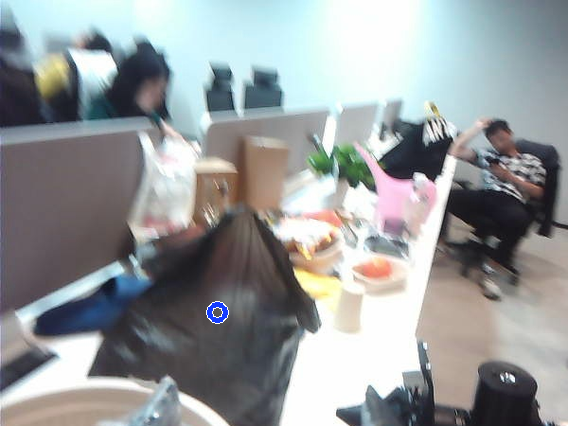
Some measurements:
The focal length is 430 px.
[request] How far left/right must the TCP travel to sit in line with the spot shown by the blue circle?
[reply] 9.8 cm left
